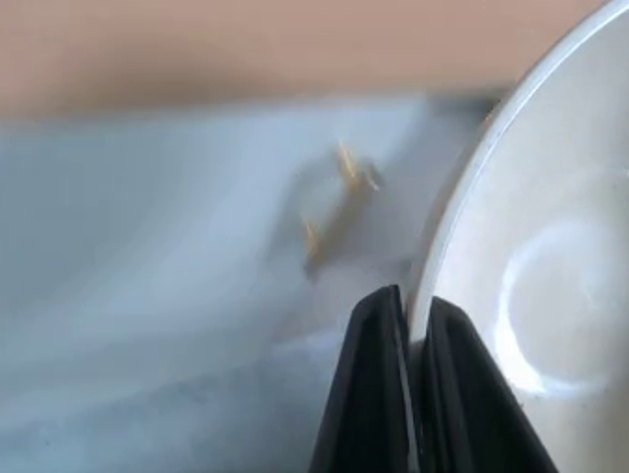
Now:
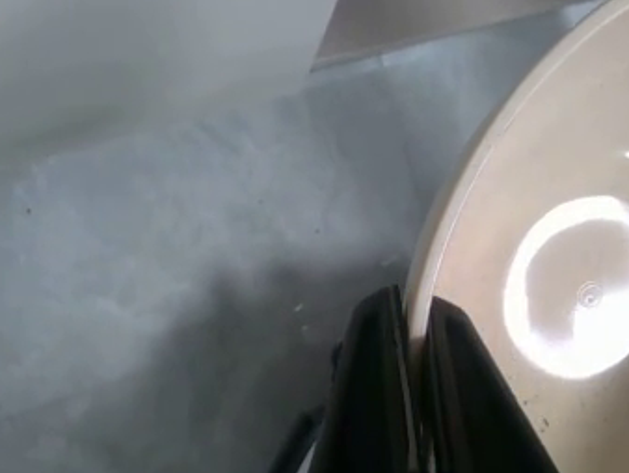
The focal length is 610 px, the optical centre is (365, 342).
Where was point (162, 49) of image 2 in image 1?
[180, 358]
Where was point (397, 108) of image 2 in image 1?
[316, 374]
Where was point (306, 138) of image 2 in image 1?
[253, 394]
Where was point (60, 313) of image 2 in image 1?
out of view
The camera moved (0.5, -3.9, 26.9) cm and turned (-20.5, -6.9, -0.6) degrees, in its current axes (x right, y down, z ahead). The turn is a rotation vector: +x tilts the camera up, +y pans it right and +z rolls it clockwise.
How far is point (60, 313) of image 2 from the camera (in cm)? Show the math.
Same point in image 1: out of view, so can't triangulate
Estimated depth ≈ 61.8 cm
